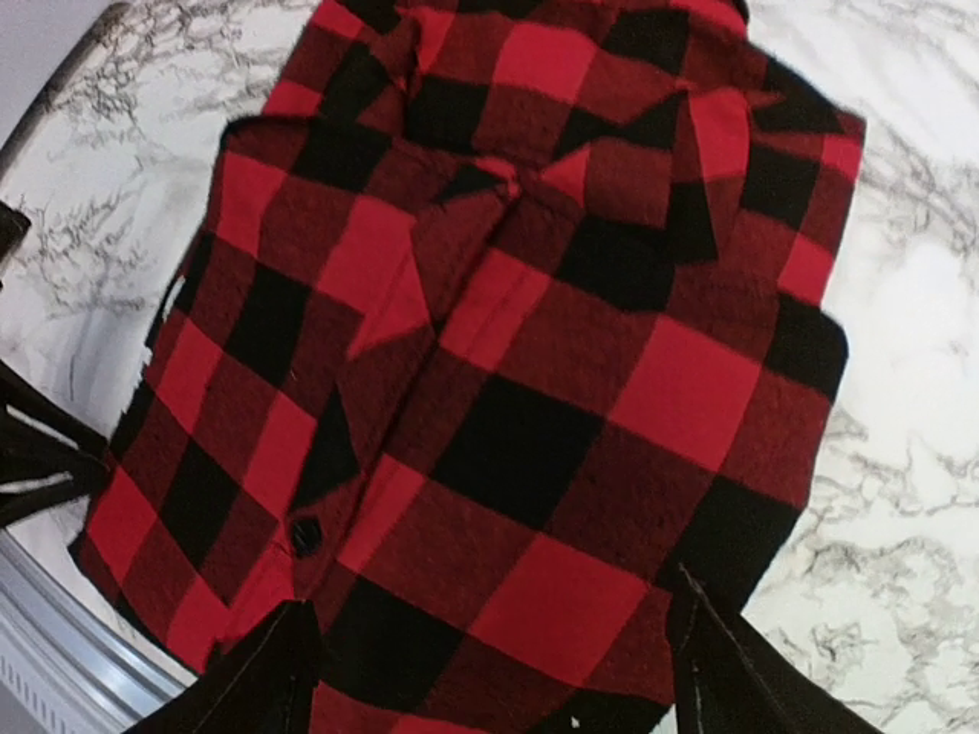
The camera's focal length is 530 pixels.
The fabric located at (497, 355) sits 96 mm from the gripper's fingertips.
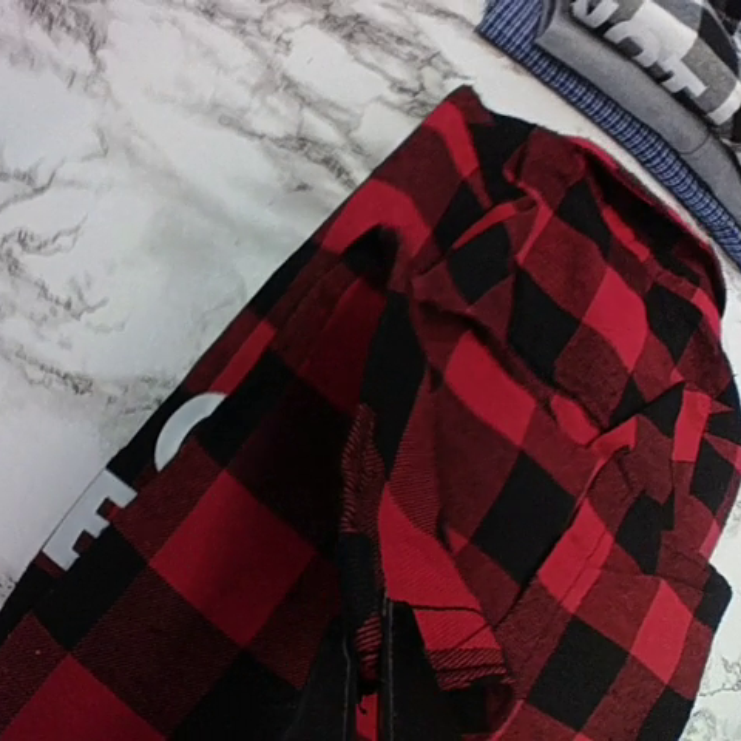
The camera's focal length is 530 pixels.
The fabric located at (704, 62) sits 343 mm from the gripper's fingertips.
